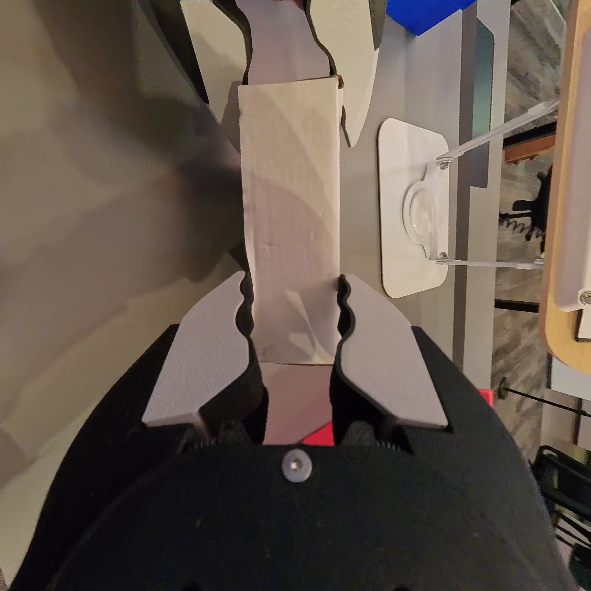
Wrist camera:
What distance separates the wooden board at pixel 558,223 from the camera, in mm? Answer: Roughly 214 millimetres.
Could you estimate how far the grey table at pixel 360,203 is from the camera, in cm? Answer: I'd estimate 29.6 centimetres.
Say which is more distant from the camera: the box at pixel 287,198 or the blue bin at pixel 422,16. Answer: The blue bin, I'd say.
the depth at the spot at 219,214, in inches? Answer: The camera is 8.2 inches from the spot at 219,214.
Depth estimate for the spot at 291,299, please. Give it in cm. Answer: Close to 13.9 centimetres.
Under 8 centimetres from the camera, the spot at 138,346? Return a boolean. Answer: False
